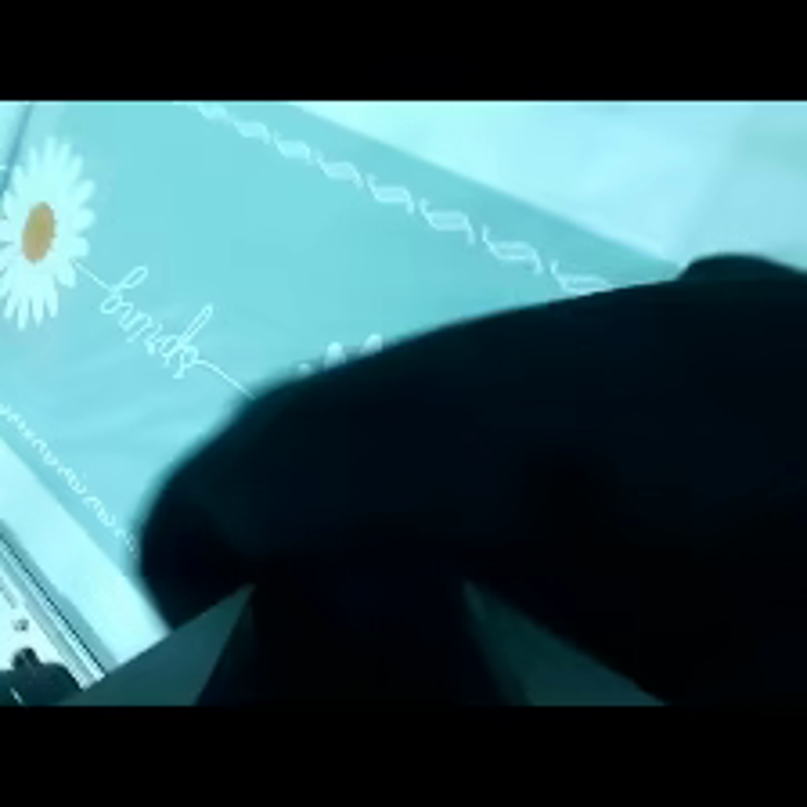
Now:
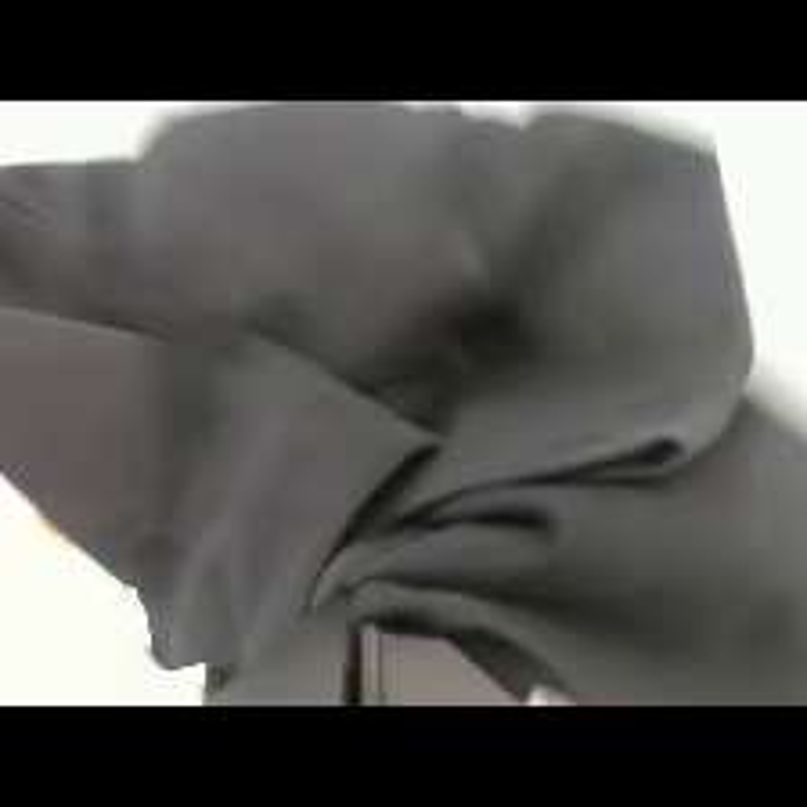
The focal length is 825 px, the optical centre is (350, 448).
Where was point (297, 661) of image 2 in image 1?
on the gripper
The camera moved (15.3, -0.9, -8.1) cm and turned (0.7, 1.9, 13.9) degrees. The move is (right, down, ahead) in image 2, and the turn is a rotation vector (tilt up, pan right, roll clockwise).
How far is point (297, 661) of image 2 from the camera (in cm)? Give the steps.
Same point in image 1: it moves with the camera, so can't triangulate
Depth ≈ 14.7 cm
